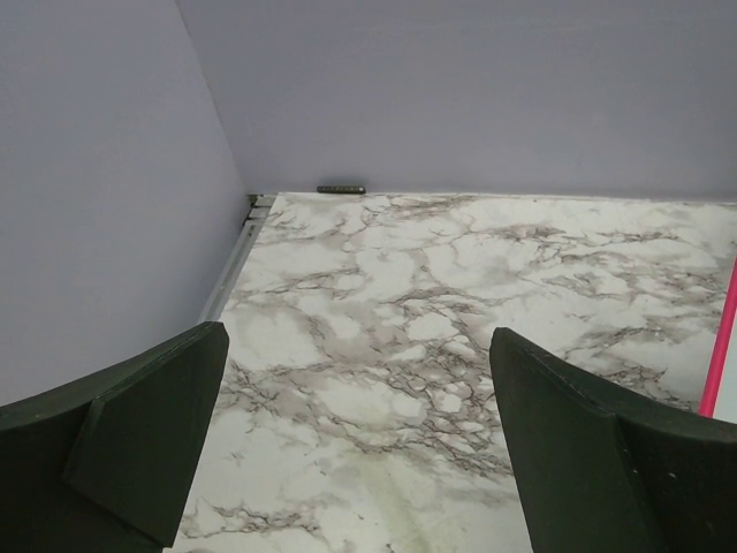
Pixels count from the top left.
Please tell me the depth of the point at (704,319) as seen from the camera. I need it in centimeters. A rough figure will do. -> 50 centimeters.
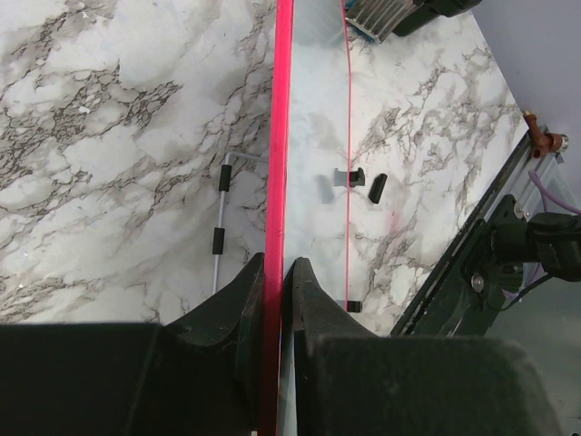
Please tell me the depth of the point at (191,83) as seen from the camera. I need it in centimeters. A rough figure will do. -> 35 centimeters.
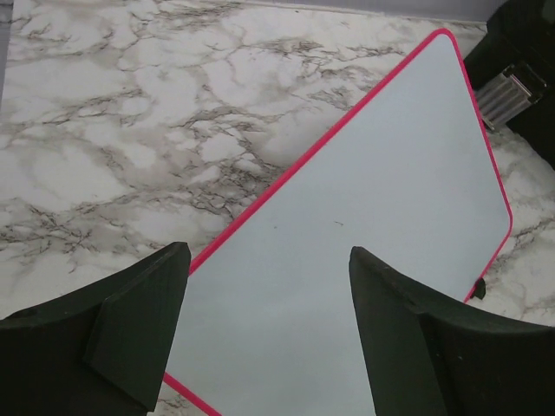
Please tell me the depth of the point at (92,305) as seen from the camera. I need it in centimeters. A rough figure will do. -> 8 centimeters.
